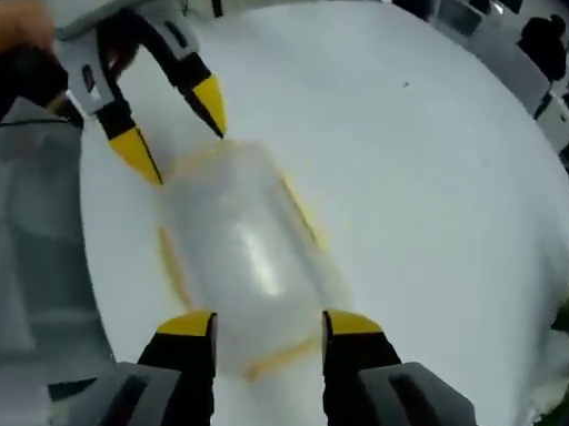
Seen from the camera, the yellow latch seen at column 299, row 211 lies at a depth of 25.3 centimetres.
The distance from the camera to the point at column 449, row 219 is 25.4 centimetres.
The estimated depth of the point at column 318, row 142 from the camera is 29.0 centimetres.
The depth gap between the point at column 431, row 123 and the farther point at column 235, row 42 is 8.1 centimetres.
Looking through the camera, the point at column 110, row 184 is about 25.9 centimetres away.
